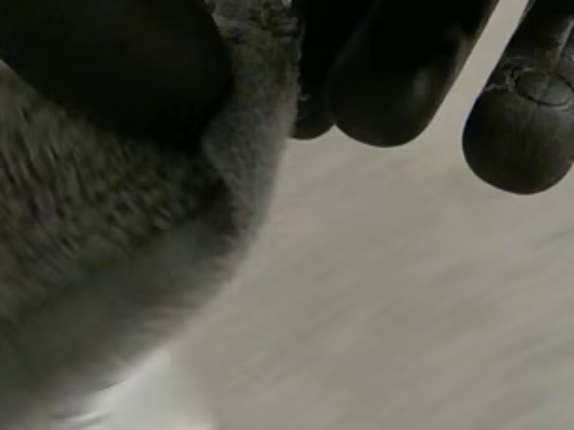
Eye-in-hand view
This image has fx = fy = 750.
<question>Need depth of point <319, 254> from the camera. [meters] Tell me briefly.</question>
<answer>Around 0.575 m.</answer>
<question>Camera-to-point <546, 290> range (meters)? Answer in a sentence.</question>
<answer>I'd say 0.580 m.</answer>
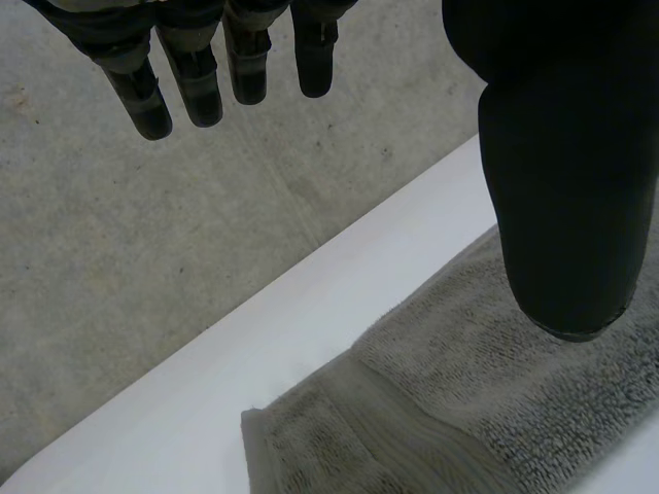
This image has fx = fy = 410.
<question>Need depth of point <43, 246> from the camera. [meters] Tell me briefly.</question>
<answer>Around 0.550 m.</answer>
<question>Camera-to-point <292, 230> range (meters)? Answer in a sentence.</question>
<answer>I'd say 0.694 m.</answer>
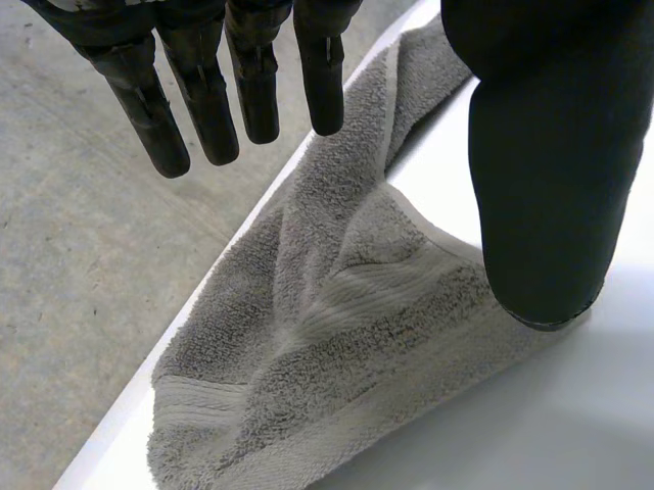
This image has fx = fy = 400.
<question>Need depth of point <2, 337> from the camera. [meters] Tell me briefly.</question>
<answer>Around 0.523 m.</answer>
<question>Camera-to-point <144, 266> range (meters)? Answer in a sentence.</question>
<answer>I'd say 0.625 m.</answer>
